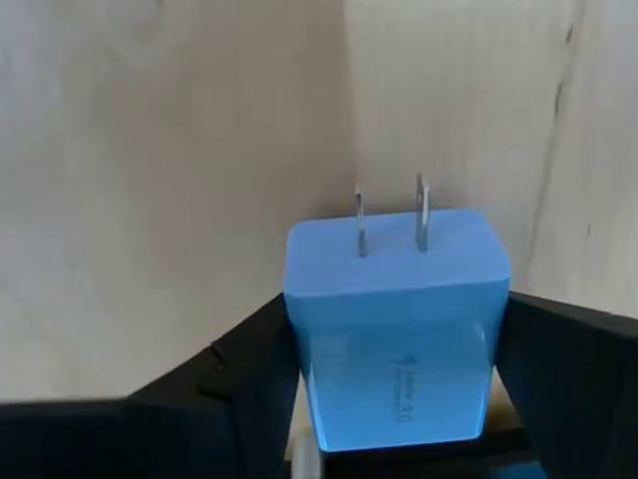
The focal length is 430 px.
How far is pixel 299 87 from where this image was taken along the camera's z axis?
0.090 m

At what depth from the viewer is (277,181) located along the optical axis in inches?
4.09

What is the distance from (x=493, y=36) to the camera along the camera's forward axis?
8.4 centimetres

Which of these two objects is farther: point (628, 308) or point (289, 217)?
point (628, 308)

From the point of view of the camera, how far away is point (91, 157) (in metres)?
0.099

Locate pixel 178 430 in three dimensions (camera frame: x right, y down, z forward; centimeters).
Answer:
(-1.5, 2.1, 4.9)

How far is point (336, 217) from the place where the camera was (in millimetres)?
110

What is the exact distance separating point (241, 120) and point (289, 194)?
0.82 inches

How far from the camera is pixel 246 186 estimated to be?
0.104 metres

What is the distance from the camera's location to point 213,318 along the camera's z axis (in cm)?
13.2

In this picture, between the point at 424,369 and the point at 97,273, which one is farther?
the point at 97,273

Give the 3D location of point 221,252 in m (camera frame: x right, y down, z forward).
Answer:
(-0.025, 0.003, 0.116)

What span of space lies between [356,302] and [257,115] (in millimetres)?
45

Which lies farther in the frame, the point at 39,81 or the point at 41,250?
the point at 41,250

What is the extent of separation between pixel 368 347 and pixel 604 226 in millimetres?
79

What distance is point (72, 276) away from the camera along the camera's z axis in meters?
0.120

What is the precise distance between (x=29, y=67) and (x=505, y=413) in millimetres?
184

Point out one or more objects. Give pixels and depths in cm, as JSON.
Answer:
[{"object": "light-blue plug block", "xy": [396, 334], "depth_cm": 8.5}]
